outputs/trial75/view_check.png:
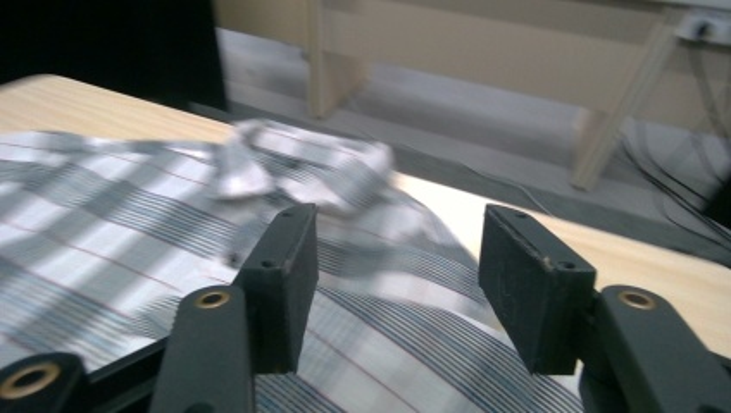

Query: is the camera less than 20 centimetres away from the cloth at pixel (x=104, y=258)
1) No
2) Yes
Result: 1)
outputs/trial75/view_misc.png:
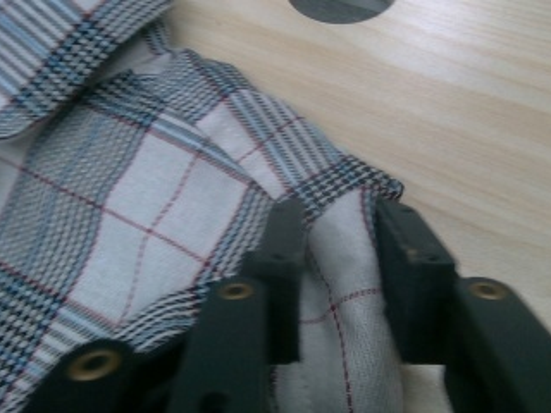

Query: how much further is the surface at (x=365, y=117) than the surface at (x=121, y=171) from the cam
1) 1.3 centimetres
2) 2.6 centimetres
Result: 2)
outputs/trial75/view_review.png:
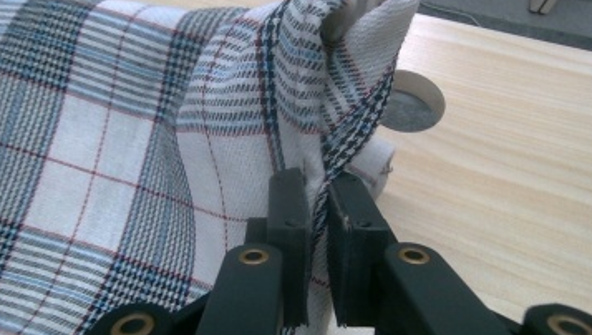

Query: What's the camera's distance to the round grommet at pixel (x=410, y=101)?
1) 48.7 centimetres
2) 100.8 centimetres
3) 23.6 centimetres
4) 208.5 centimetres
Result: 3)
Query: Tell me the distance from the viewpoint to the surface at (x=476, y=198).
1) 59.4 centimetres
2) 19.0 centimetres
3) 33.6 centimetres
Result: 2)
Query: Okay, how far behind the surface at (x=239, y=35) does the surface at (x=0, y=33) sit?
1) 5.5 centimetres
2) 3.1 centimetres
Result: 1)
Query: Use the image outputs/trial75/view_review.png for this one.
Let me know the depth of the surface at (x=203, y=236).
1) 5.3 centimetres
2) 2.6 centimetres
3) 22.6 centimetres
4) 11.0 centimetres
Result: 4)
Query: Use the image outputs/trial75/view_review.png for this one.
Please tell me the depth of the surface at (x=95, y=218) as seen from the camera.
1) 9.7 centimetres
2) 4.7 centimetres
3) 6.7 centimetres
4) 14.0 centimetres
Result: 4)
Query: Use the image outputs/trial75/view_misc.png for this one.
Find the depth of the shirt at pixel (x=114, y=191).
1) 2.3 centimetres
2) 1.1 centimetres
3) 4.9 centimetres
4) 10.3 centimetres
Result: 4)
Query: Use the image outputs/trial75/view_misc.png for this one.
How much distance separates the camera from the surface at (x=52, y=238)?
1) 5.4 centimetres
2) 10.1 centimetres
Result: 2)
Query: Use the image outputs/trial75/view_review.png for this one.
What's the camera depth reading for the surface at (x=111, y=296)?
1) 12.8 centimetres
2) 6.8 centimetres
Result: 1)
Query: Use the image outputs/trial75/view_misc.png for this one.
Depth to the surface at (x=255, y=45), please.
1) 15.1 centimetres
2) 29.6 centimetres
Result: 1)
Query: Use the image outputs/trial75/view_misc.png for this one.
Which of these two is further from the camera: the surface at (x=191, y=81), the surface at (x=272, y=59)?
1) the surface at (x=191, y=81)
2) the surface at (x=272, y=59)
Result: 2)
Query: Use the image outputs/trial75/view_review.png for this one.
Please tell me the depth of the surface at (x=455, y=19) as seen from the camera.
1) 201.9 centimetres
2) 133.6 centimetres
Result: 2)
